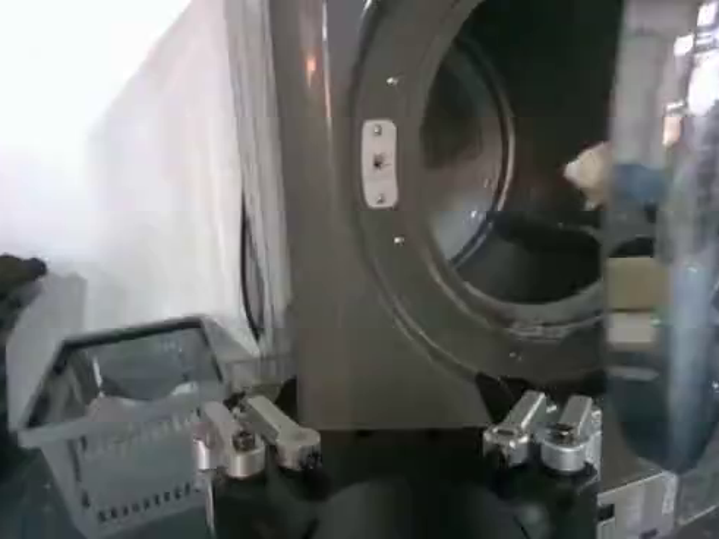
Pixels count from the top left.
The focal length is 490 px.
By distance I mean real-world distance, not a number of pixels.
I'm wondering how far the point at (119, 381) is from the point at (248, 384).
They're about 29.4cm apart.
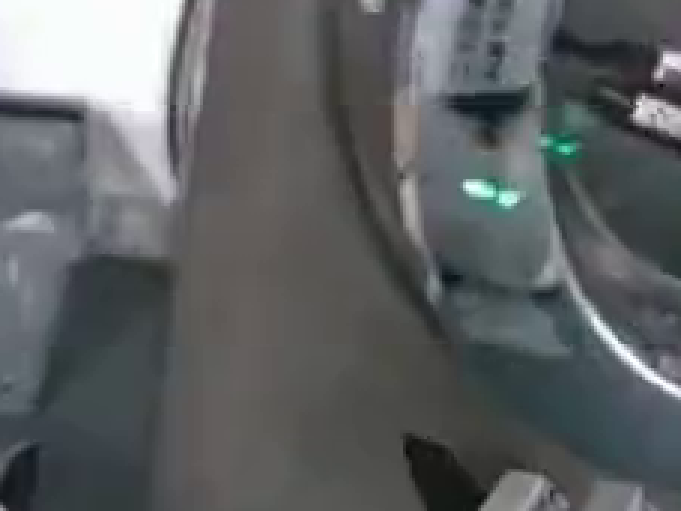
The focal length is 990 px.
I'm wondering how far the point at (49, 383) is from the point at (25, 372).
They're about 8.8cm apart.
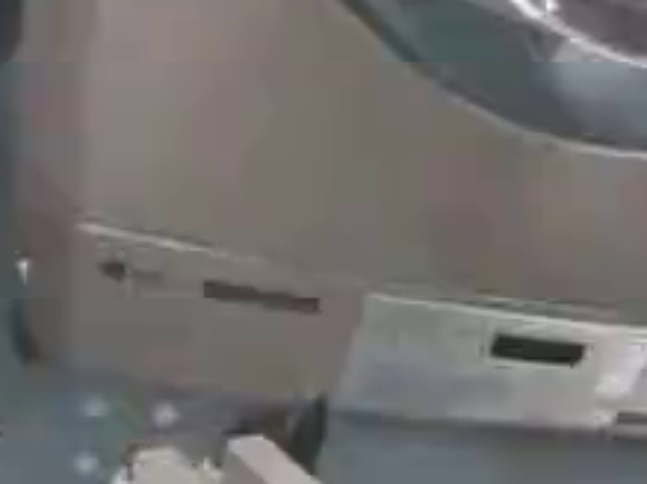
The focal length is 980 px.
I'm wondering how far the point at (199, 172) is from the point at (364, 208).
They're about 10.2cm apart.
